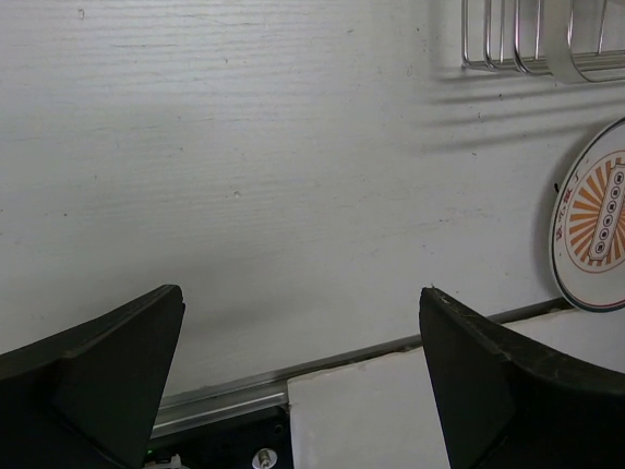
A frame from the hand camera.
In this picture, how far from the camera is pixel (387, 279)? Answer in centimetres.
32.6 centimetres
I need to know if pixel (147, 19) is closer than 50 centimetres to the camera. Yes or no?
yes
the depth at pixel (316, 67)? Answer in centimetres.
27.1 centimetres
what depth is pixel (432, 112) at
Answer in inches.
12.0 inches
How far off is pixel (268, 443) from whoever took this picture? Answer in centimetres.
32.0 centimetres
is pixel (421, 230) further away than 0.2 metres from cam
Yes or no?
yes
